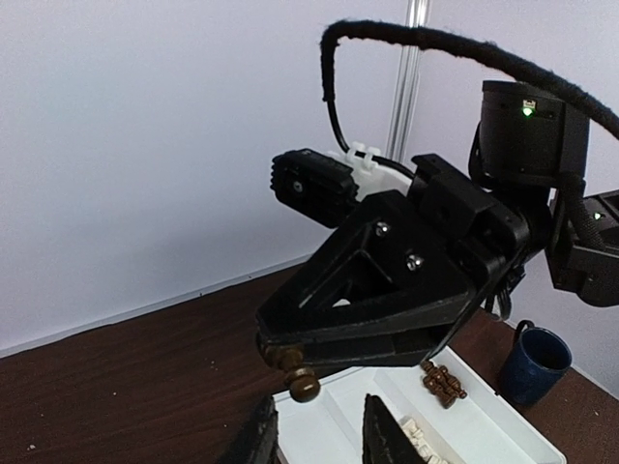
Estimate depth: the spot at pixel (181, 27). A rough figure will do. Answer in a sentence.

The z-distance from the camera to the spot at pixel (181, 27) is 345 mm.

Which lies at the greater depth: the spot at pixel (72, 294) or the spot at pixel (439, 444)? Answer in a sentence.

Between the spot at pixel (72, 294) and the spot at pixel (439, 444), the one lying at greater depth is the spot at pixel (72, 294).

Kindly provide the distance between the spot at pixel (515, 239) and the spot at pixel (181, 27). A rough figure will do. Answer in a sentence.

The distance from the spot at pixel (515, 239) to the spot at pixel (181, 27) is 451 mm.

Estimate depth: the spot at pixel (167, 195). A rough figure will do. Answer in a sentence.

The spot at pixel (167, 195) has a depth from the camera of 447 mm.

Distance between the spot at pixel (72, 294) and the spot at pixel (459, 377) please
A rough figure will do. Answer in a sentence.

The distance separating the spot at pixel (72, 294) and the spot at pixel (459, 377) is roughly 585 mm.

